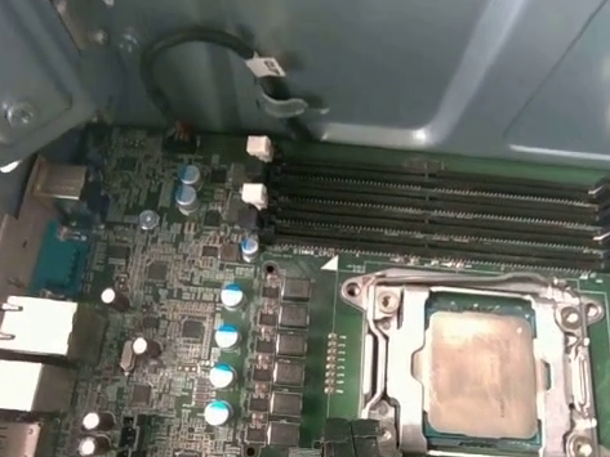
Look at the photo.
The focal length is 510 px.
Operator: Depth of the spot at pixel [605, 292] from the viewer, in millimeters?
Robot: 198 millimeters
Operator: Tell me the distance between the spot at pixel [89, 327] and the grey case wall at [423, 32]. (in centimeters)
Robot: 15 centimeters
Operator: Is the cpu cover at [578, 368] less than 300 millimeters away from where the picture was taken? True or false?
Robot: true
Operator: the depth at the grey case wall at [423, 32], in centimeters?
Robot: 16 centimeters
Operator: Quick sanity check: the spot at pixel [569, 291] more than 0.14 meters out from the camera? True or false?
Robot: true
